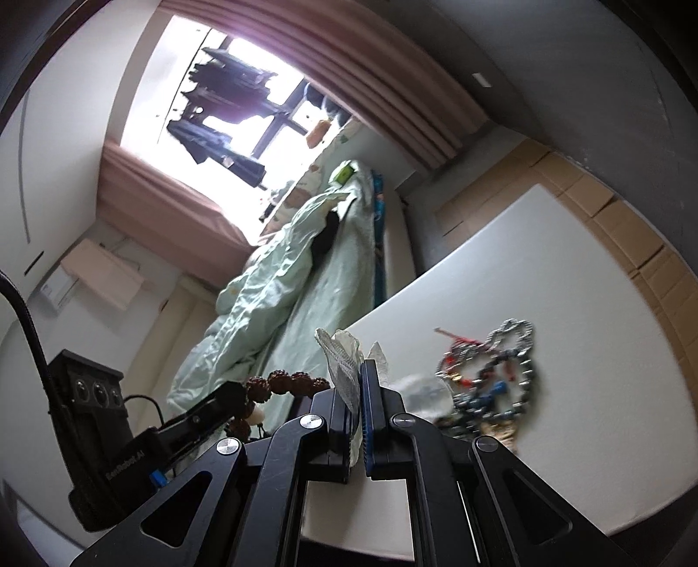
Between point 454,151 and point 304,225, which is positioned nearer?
point 304,225

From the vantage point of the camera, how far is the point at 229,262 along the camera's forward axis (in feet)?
6.900

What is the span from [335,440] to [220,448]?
0.035 meters

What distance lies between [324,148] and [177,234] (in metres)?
1.421

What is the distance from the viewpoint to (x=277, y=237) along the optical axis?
1.392m

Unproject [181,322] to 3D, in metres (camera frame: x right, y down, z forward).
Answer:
(-1.594, 0.207, 2.136)

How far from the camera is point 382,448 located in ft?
0.225

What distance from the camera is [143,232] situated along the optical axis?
1879 mm

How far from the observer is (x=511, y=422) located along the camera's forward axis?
17.0 cm

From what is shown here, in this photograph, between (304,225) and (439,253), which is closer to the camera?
(304,225)

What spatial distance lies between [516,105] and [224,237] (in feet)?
6.676

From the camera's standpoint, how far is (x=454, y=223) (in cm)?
112.9

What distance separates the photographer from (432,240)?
121.0 cm

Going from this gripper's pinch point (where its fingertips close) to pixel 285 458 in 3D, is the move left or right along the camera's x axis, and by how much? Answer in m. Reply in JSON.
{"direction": "left", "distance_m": 0.019}

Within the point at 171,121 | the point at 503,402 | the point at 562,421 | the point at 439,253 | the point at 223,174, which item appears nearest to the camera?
the point at 562,421

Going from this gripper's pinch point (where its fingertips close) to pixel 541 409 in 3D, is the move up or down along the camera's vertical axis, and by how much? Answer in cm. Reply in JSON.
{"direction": "down", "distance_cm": 4.6}

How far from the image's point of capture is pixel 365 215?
0.989 meters

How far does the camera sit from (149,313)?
197.8 centimetres

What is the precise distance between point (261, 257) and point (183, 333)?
1.386 m

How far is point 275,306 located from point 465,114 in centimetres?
144.2

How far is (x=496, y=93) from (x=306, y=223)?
3.387 ft

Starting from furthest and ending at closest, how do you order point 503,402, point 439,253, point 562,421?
point 439,253 > point 503,402 > point 562,421

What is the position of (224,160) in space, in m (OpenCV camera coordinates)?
(-1.067, -1.166, 1.829)

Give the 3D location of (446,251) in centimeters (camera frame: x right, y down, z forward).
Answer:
(39.7, -20.9, 108.4)

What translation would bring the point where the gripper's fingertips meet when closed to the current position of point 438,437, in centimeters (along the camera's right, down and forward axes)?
(2.3, 0.2, -6.3)

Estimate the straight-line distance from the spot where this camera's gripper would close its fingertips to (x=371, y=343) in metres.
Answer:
0.268

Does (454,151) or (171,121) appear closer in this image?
(454,151)
